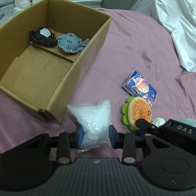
Question: The pink sheet at pixel x=135, y=52 vs the cardboard box at pixel x=73, y=72: is the first one nearer the camera? Return a boolean.
Answer: false

Question: camera to the spot at x=180, y=103 distance pls
Use m.
Answer: 0.254 m

Question: How far off is the spot at x=159, y=38 from whoever took this picture in m?
Answer: 0.350 m

Question: I'm wondering how far the cardboard box at pixel x=73, y=72 is from the pink sheet at pixel x=135, y=52. Use m.
Answer: 0.211 m

Question: How far off is the spot at x=32, y=72 from whoever took this picture in m?
Answer: 0.175 m

Question: Estimate the camera's range to the spot at x=104, y=131. Use m.
Answer: 0.136 m

Question: Which of the spot at x=137, y=84 or the spot at x=106, y=24 is the shorter distance from the camera?
Answer: the spot at x=106, y=24

